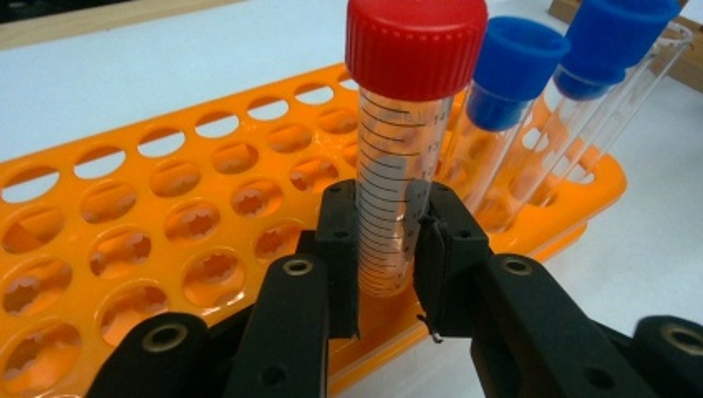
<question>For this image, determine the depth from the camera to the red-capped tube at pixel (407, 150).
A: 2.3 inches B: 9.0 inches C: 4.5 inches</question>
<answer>A</answer>
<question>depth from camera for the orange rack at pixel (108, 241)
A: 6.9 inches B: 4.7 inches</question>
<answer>B</answer>
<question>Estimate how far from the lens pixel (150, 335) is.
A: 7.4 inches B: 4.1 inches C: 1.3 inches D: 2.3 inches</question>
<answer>D</answer>
